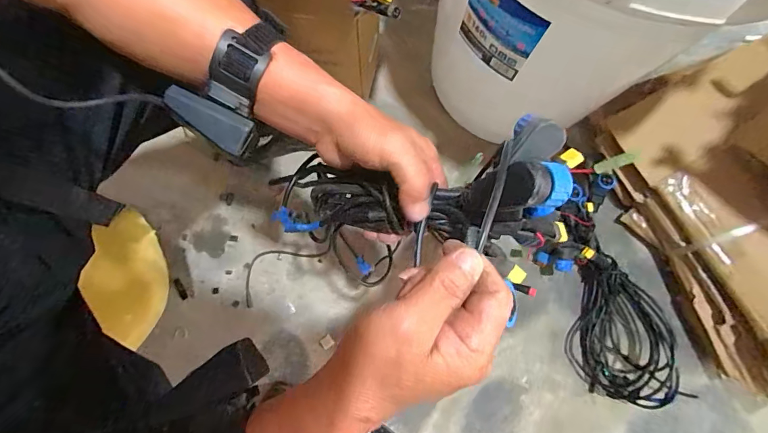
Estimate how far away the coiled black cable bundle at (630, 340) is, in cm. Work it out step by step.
Opposite edges: (599, 252), (654, 410)
True size ≈ 30.0 cm
Size in pixels = √((654 − 599)² + (410 − 252)²) = 167 px
Focal length ≈ 400 px
Depth = focal length × true size / size in pixels = 400 × 30.0 / 167 = 71.9 cm
